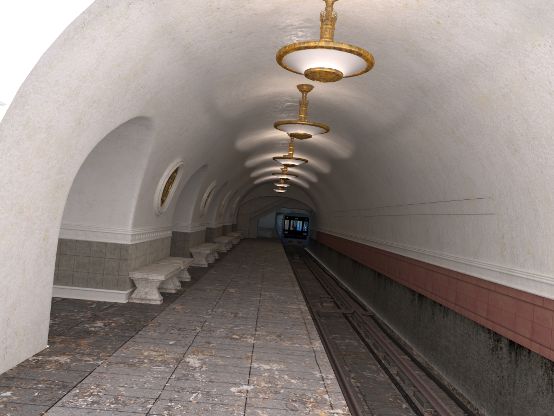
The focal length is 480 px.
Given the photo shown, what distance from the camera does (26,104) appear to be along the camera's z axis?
153 inches

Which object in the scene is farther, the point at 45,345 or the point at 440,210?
the point at 440,210

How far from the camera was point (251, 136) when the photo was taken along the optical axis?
1298cm

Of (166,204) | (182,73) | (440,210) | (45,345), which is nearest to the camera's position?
(45,345)

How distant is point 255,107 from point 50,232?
562cm

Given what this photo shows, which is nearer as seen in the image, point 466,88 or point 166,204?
point 466,88

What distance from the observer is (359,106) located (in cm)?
897

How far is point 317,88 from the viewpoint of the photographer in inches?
339

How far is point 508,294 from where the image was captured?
6.46 meters

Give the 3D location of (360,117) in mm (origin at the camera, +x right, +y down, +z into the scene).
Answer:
(1673, -1814, 9602)

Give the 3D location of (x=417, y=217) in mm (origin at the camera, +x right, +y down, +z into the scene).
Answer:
(3060, 206, 10417)

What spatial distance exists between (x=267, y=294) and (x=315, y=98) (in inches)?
163

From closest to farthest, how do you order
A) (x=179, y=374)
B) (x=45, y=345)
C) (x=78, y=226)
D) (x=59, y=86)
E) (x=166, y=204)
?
(x=59, y=86) < (x=179, y=374) < (x=45, y=345) < (x=78, y=226) < (x=166, y=204)

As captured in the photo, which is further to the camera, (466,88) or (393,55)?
(393,55)

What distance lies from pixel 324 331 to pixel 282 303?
2.56 metres

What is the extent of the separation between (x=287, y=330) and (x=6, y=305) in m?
3.82

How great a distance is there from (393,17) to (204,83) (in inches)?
115

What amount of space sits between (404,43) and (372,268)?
999 centimetres

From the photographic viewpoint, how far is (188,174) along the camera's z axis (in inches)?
443

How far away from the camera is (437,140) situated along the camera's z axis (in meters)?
7.68

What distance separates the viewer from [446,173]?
8124mm

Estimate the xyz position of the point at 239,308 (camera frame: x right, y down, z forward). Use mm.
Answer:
(-644, 1745, 8342)

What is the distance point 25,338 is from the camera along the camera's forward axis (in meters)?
4.74
